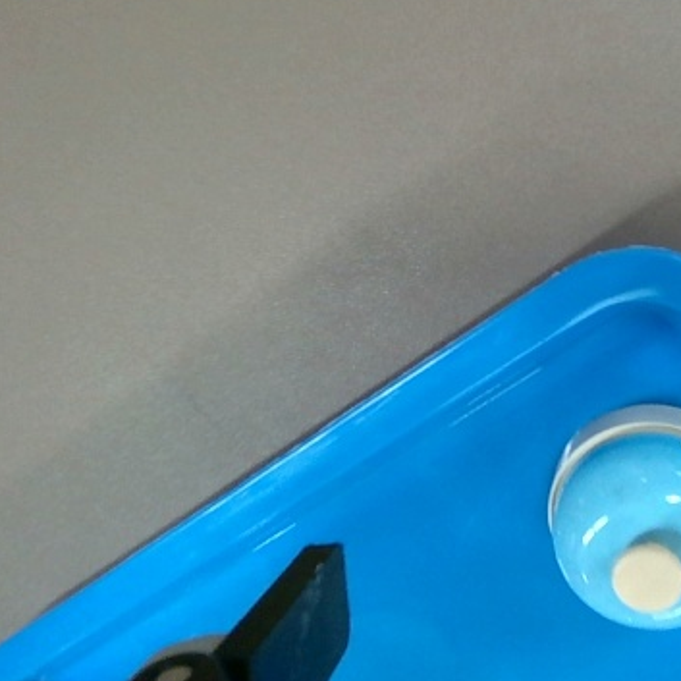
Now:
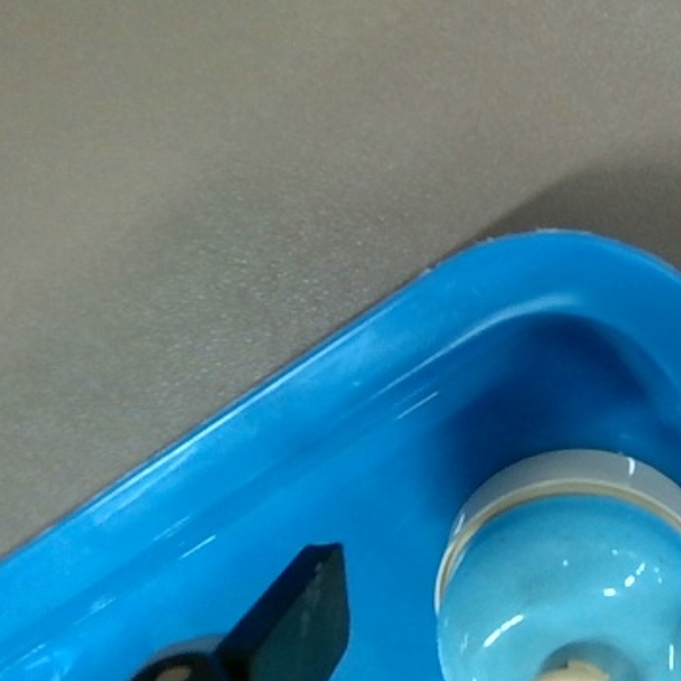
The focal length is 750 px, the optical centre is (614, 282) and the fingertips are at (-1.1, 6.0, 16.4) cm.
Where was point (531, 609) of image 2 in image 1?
[620, 509]
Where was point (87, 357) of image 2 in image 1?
[303, 335]
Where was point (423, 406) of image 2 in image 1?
[541, 371]
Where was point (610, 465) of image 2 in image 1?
[674, 415]
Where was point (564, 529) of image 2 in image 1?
[641, 457]
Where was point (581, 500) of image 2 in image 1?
[653, 438]
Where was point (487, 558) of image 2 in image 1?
[587, 478]
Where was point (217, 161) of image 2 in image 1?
[401, 197]
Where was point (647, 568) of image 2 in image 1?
out of view
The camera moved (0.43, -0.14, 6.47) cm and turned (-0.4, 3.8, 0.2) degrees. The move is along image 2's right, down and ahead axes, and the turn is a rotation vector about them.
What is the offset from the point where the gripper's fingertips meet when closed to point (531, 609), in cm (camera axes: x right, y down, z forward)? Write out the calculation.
Match in image 1: (620, 509)
Lens distortion: small
With the camera's turn undone = (620, 509) rotated by (0.4, -3.8, -0.2) degrees = (571, 504)
Parallax in y = 504 - 609 = -105 px
Pixels from centre = 504 - 282 = 222 px
Depth = (focal length · move down - pixels from centre · move ahead) / parallax = (750 · (-0.14) - 222 · 6.47) / (-105) = (-105 - 1436.34) / (-105) = -1541.34 / (-105) = 14.7 cm
Right of the camera = (x - centre x) · depth / focal length = (531 - 614) · 14.7 / 750 = -1.6 cm
Down from the camera = (y - centre y) · depth / focal length = (609 - 282) · 14.7 / 750 = 6.4 cm
From the fingertips = (right, down, depth) - fingertips = (-1.6, 6.4, 14.7) - (-1.1, 6.0, 16.4) = (-0.5, 0.4, -1.7) cm
If I closed now, would that point be between the fingertips? yes
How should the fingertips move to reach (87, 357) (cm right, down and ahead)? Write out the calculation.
Match in image 1: (303, 335)
Lens distortion: small
With the camera's turn undone = (303, 335) rotated by (0.4, -3.8, -0.2) degrees = (243, 332)
Parallax in x = 243 - 87 = 156 px
Pixels from centre = 243 - 614 = -371 px
Depth = (focal length · move right - pixels from centre · move ahead) / parallax = (750 · 0.43 - (-371) · 6.47) / 156 = (322.5 - (-2400.37)) / 156 = 2722.87 / 156 = 17.5 cm
Right of the camera ≈ -12.5 cm
Down from the camera ≈ 1.8 cm
From the fingertips = (right, down, depth) - fingertips = (-12.5, 1.8, 17.5) - (-1.1, 6.0, 16.4) = (-11.4, -4.2, 1.1) cm
If I closed now, would that point be between the fingertips? no
